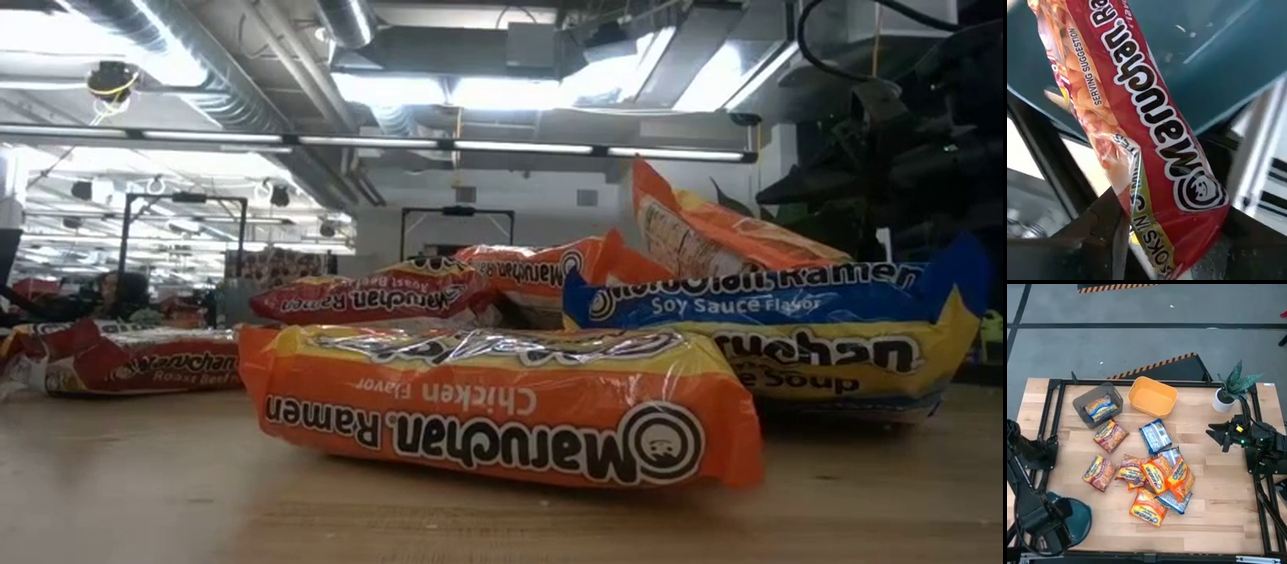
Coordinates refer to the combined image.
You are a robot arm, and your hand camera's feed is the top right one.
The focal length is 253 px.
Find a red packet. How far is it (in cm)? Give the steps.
Position in the image: (1134, 140)
Edges: (1092, 145), (1173, 103)
Apparent size = sqrt((1173 - 1092)^2 + (145 - 103)^2) = 91 px
Actual size ≈ 2.9 cm
Distance = focal length * actual size / apparent size = 253 * 2.9 / 91 = 8.1 cm
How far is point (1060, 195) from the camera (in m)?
0.181
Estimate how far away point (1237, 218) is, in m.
0.068
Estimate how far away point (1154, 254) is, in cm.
7.0
